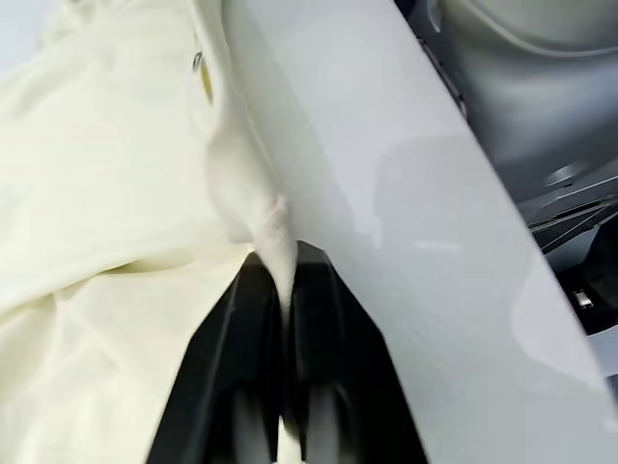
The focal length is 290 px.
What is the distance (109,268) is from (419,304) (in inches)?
4.81

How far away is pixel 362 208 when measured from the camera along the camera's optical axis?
4.23 inches

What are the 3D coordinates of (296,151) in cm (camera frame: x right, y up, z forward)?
(-0.5, 3.9, 12.0)

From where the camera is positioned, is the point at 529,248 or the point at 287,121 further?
the point at 287,121

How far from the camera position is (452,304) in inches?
3.51

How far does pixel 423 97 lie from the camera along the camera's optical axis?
116mm

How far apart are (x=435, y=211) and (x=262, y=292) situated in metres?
0.07

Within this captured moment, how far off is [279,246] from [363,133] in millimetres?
64

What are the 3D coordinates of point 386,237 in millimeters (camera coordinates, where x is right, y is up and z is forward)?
(28, 3, 103)

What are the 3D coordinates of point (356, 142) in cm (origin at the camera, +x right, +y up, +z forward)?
(1.9, 4.1, 11.6)

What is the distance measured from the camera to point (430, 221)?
0.10 metres

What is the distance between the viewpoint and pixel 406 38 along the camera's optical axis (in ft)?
0.42

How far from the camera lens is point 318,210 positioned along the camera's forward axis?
111mm

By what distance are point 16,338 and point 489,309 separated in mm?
194

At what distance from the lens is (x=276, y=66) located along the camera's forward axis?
14.4cm

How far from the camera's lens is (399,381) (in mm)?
57

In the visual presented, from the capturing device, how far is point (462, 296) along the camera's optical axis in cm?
8.9

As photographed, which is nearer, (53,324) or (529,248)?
(529,248)

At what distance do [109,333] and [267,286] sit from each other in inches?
3.34
